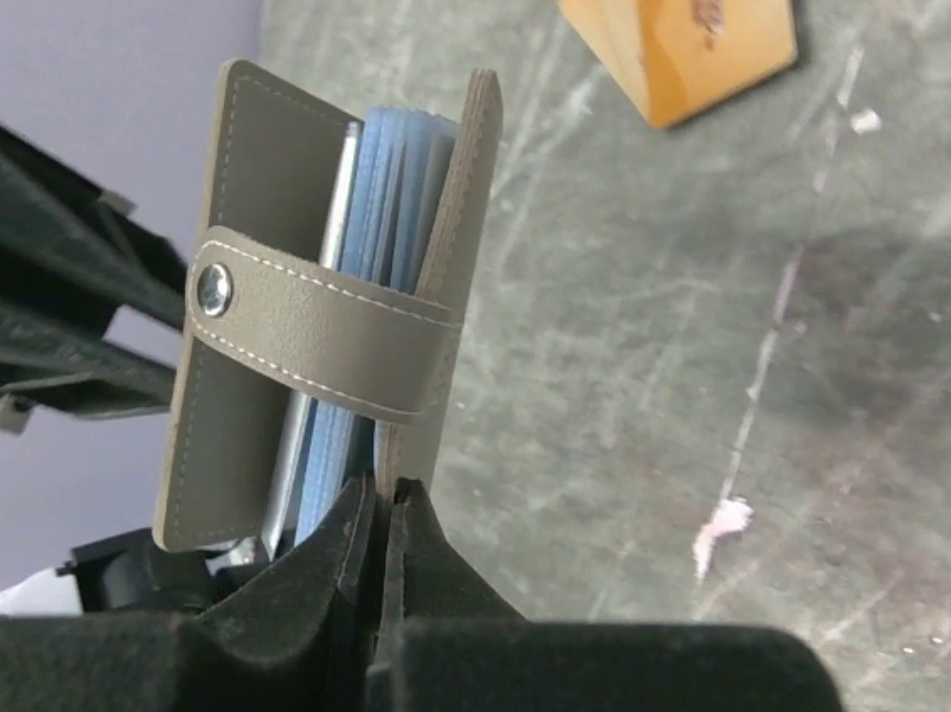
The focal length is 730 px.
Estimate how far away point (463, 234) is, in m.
0.128
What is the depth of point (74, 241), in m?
0.168
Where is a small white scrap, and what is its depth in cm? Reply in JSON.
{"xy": [727, 522], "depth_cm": 24.4}
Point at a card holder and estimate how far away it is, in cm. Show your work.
Location: (307, 329)
Edge pixels: (186, 286), (459, 332)
Span in pixels = √((459 − 186)² + (332 − 286)²) = 277 px
Real span ≈ 4.7 cm
Depth = focal length × real span ÷ span in pixels = 730 × 4.7 ÷ 277 = 12.4 cm
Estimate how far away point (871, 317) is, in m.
0.208
